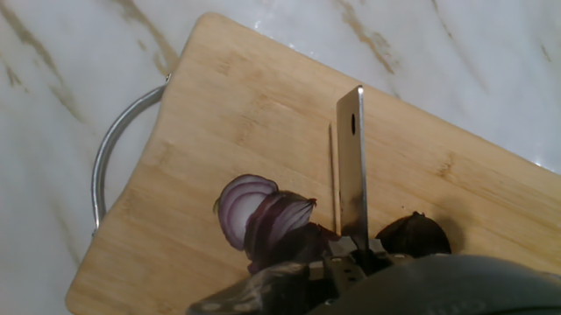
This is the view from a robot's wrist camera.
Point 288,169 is 17mm above the counter.
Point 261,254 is 49mm above the counter.
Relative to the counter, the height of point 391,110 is 19mm.
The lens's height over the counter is 300mm.
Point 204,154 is 17mm above the counter.
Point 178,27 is 0mm above the counter.
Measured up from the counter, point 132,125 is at 0mm.
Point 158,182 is 17mm above the counter.
